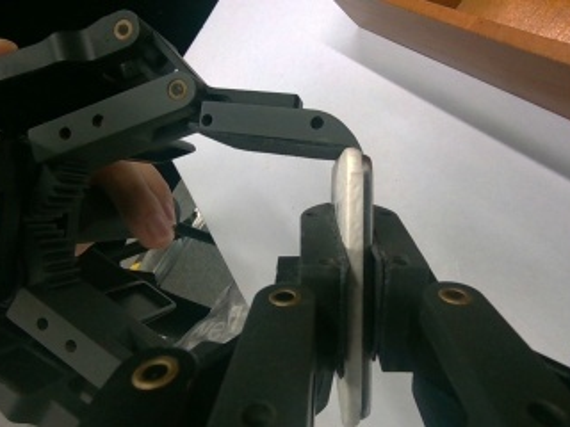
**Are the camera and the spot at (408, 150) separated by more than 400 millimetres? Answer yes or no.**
no

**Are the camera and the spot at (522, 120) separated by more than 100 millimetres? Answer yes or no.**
yes

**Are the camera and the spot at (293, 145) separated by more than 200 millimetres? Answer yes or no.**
no

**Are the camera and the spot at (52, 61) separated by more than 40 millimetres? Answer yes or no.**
yes

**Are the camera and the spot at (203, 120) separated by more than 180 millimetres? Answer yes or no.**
no

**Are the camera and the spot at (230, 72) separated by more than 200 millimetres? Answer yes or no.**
yes

